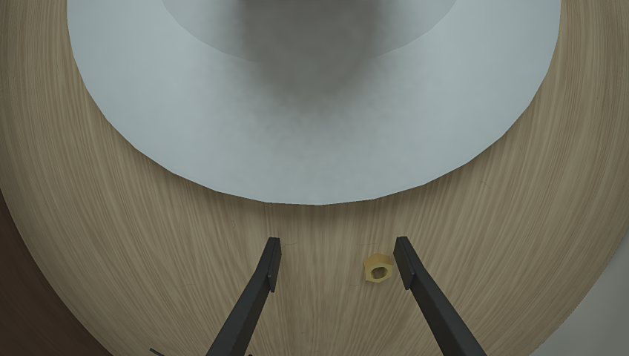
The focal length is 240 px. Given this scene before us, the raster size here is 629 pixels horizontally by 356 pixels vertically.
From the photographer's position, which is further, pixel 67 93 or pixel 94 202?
pixel 94 202

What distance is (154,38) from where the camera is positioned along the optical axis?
8.0cm

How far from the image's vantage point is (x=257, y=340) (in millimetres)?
187

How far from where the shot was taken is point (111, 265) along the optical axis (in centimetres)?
15.6

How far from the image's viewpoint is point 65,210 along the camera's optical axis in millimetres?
133

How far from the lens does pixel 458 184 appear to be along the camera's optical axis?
11.7 cm

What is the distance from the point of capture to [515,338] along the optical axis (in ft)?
0.746

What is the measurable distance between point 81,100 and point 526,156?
27.6 cm

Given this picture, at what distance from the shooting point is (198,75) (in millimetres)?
89

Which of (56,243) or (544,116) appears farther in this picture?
(56,243)

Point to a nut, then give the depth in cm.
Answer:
(380, 271), 13.9 cm

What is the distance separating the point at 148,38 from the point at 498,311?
0.353m

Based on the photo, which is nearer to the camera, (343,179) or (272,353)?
(343,179)

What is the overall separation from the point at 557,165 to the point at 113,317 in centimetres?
48.5

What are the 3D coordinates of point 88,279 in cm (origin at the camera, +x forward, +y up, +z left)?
(17.3, -11.4, 25.4)

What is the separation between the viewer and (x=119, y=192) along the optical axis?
0.403 feet

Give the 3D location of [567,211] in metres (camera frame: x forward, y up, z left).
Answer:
(0.127, -0.029, -0.218)

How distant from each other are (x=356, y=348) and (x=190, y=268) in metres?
0.166
